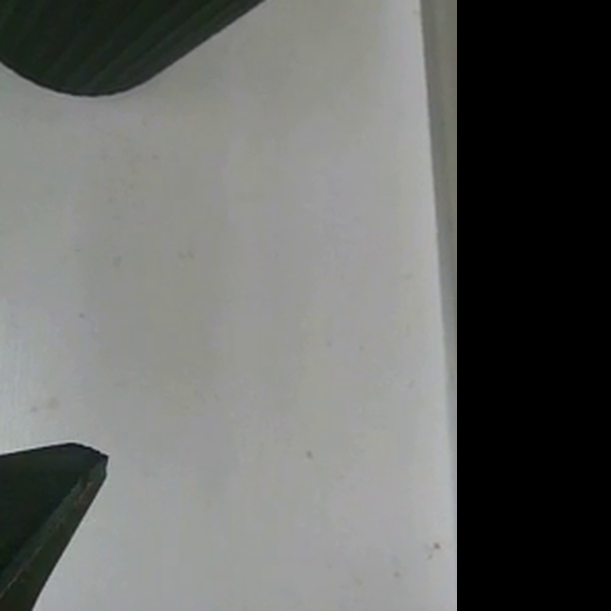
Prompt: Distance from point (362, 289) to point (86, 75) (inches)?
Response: ~11.3 inches

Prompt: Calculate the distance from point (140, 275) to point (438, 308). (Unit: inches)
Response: ~10.9 inches

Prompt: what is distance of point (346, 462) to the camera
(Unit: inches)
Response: ~25.5 inches

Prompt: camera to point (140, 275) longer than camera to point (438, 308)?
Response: no

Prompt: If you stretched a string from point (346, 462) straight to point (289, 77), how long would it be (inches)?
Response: ~12.2 inches

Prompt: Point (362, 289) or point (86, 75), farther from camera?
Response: point (362, 289)

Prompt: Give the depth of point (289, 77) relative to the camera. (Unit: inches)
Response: ~26.2 inches

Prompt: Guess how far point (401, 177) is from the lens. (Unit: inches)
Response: ~28.0 inches

